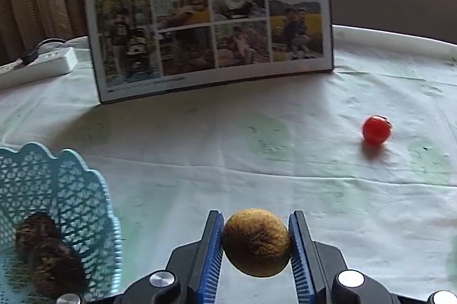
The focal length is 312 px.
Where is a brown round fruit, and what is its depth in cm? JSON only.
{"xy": [258, 242], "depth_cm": 10.8}
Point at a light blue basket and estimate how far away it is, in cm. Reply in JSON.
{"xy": [4, 267], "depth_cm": 16.7}
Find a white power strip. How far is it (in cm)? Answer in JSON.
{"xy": [30, 70], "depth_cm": 39.6}
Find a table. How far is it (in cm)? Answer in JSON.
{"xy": [206, 166], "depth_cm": 25.8}
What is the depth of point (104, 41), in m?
0.315
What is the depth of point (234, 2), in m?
0.331
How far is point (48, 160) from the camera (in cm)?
19.4
